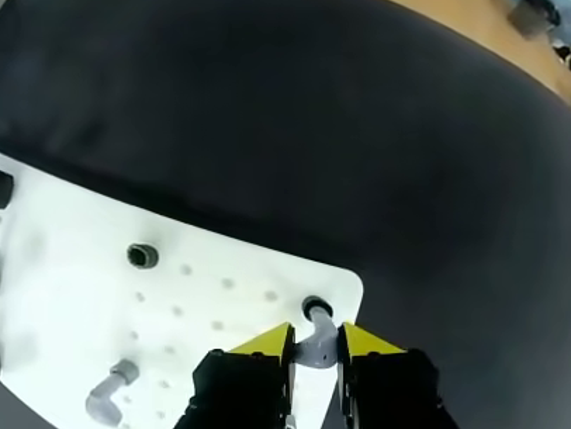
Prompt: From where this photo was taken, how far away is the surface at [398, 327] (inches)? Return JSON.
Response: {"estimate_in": 5.3}

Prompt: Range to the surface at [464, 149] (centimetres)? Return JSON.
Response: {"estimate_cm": 14.7}

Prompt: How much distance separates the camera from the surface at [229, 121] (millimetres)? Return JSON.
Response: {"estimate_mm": 145}

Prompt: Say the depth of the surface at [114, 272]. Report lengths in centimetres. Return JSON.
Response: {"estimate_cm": 12.8}

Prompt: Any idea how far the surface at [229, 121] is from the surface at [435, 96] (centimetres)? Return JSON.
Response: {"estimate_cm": 11.8}

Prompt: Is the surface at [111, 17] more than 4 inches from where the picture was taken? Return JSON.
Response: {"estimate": true}

